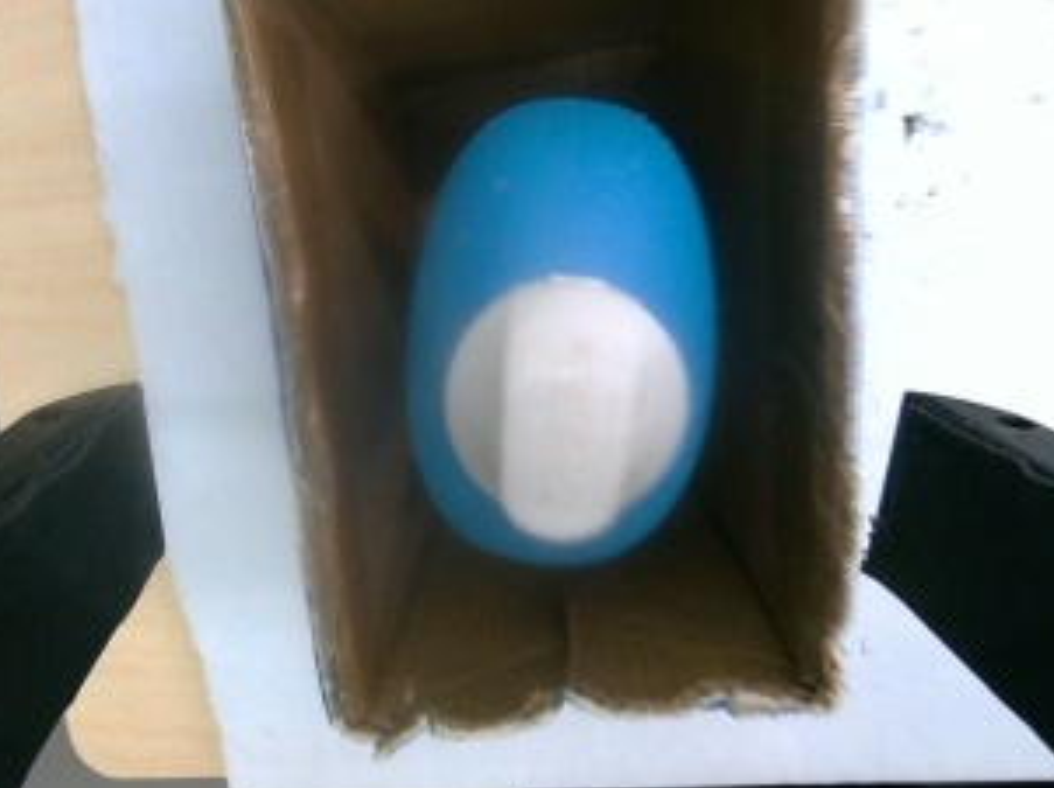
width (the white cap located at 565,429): 3.2 cm
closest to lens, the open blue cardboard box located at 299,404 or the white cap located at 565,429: the white cap
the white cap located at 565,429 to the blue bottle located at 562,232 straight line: 3.2 cm
